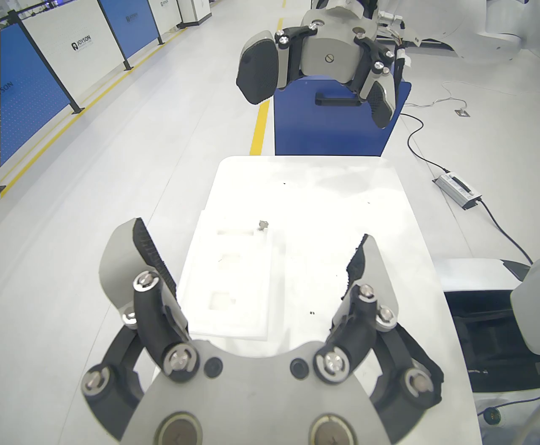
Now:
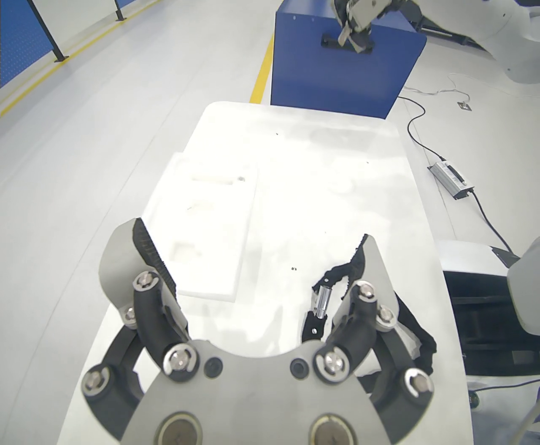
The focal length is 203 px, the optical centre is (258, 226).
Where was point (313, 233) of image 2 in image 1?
[326, 277]
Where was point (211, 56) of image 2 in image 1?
[214, 97]
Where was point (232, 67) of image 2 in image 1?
[234, 105]
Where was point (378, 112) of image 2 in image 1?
[374, 151]
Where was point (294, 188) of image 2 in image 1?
[305, 235]
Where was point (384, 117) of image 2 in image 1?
[380, 154]
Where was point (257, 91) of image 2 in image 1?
[259, 125]
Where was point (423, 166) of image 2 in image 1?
[428, 180]
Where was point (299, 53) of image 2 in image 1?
[297, 110]
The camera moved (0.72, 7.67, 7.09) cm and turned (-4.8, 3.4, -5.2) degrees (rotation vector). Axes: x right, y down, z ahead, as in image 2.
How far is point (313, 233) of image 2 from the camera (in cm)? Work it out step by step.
Same point in image 1: (326, 277)
Lens distortion: small
Corrected for the turn = (326, 277) rotated by (4.8, -3.4, 5.2) degrees = (308, 264)
Disparity in y = 264 - 233 = 31 px
Pixels from centre = 264 - 226 = 38 px
Depth = (focal length × move down - pixels from centre × move ahead) / disparity = (203 × 7.67 - 38 × 7.09) / 31 = (1557.01 - 269.42) / 31 = 1287.59 / 31 = 41.5 cm
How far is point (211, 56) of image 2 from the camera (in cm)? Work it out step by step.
Same point in image 1: (214, 97)
Lens distortion: too large to triangulate
Depth ≈ 214.2 cm
